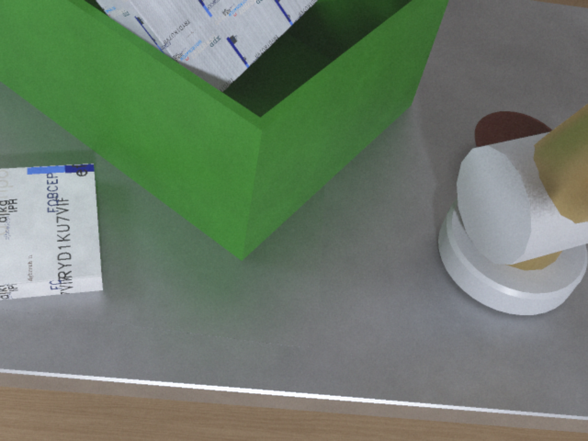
Camera-to-surface at (486,300) range?
Roughly 0.706 metres.
distance camera the surface at (374,41)
0.661 metres, roughly.
Tell me the distance from the viewpoint to the surface at (54,384).
Depth: 0.624 metres.
At what distance from the camera does the surface at (2,288) appear?
Estimated at 0.635 metres.
How far does the surface at (48,17) sit from the surface at (486,300)?
That's roughly 0.468 metres.
Tell me the distance from the viewpoint to the surface at (571,253).
It's roughly 0.724 metres from the lens.
Does the gap between the lens and the surface at (273,354) exceed 1 metre?
No.
Guess how far the surface at (48,17) is from the lens.
I'd estimate 0.672 metres.
